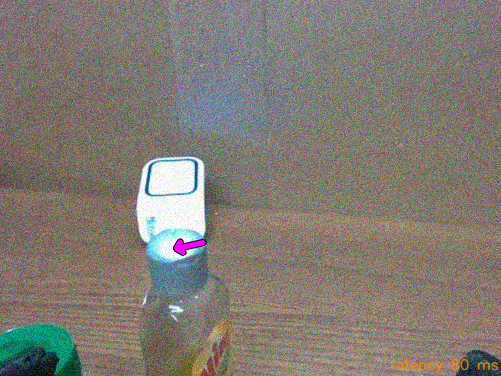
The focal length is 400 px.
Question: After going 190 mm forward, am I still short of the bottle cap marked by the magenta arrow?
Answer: nope

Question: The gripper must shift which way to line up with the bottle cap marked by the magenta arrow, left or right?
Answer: left

